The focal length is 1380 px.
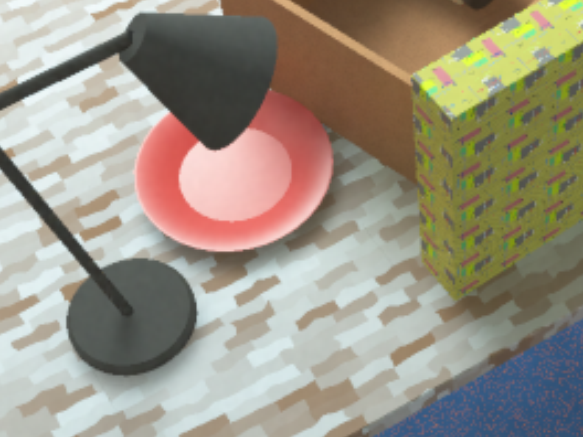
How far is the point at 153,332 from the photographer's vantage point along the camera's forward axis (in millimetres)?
1367

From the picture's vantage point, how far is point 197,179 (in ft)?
4.84

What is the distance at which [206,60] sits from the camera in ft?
3.34

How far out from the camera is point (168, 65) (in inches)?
40.02

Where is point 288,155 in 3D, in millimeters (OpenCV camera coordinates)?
(-3, -67, 1479)

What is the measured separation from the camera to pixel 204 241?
1419mm

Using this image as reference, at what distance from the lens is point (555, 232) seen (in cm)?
138.6

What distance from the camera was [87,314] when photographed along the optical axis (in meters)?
1.39

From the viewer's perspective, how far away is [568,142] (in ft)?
4.12

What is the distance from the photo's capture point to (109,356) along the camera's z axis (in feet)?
4.45
